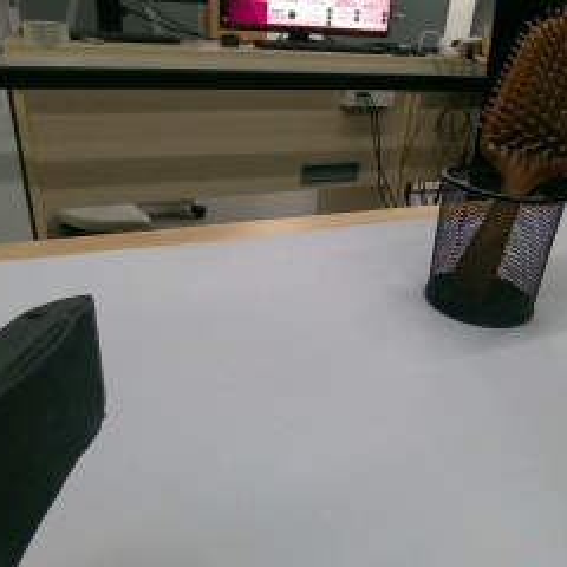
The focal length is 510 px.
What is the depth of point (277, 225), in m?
0.609
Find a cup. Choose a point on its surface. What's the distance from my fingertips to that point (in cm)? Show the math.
Where the fingertips would meet: at (328, 317), depth ≈ 11.4 cm
Cup: at (497, 227), depth ≈ 34.1 cm
Forward = object depth − fingertip depth = 34.1 − 11.4 = 22.7 cm
Right of the fingertips ≈ 13.2 cm
Down from the fingertips ≈ -4.5 cm
Straight-line distance = √(forward² + right² + down²) = √(22.7² + 13.2² + (-4.5)²) = 26.6 cm
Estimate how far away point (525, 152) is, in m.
0.373
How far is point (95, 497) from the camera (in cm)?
22.2
